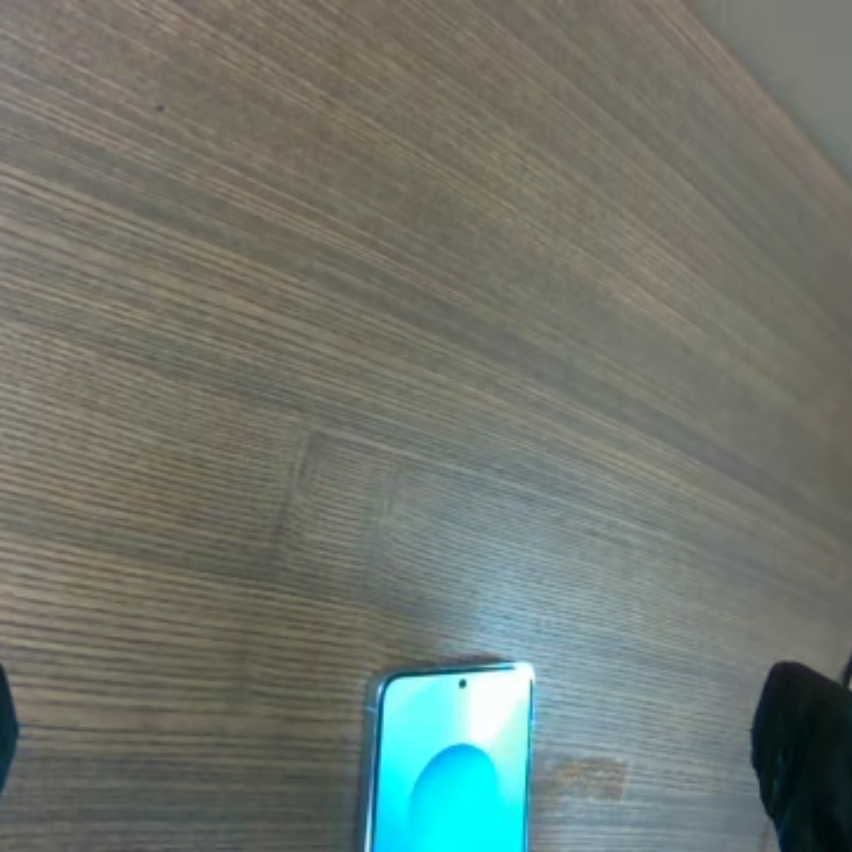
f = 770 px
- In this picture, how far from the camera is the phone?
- 0.261 m.
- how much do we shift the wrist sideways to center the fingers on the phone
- Right 0.019 m.
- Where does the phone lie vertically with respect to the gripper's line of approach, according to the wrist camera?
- Down 0.139 m.
